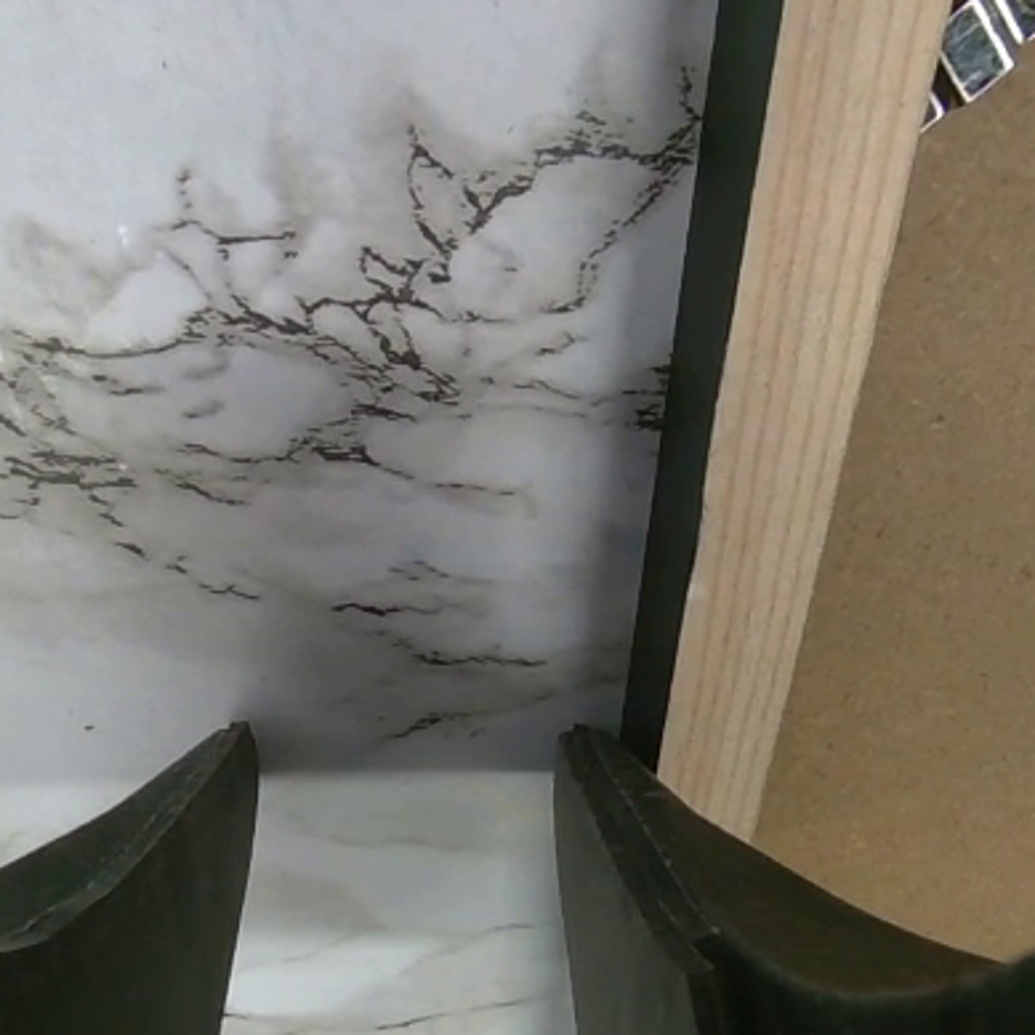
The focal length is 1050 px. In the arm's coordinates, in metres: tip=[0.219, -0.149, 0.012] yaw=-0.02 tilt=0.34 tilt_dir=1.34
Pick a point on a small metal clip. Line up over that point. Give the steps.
Small metal clip: at (969, 54)
Going straight down, the gripper lands at: (414, 742)
Error right in the image ~ 0.057 m
Error up in the image ~ 0.088 m
Image right, in the arm's axes = (cos(yaw), sin(yaw)) = (cos(-0.02), sin(-0.02)) = (1.000, -0.020)
Image up, in the arm's axes = (-sin(yaw), cos(yaw)) = (0.020, 1.000)
Move = error right * image right + error up * image up = 0.057 * (1.000, -0.020) + 0.088 * (0.020, 1.000) = (0.059, 0.087) m
Target = tip + move = (0.219, -0.149) + (0.059, 0.087) = (0.278, -0.062) m
Length of the move = sqrt(0.059**2 + 0.087**2) = 0.105 m
Lined up already (within 0.02 m)? 0.105 >= 0.02, so no
